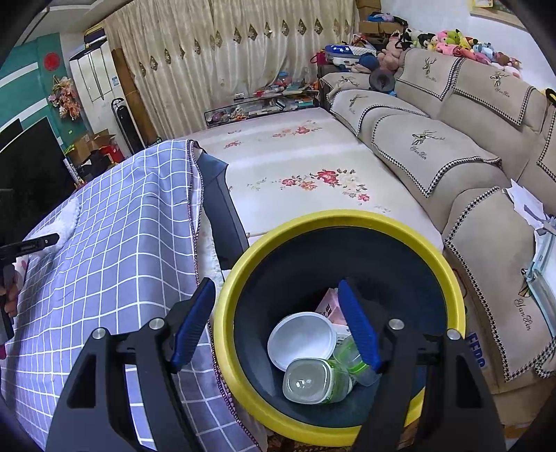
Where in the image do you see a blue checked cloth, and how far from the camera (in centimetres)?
column 114, row 236, 20.1 centimeters

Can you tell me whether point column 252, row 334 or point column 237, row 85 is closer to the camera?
point column 252, row 334

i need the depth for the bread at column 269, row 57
This photo doesn't show any bread.

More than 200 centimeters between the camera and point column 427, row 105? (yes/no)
no

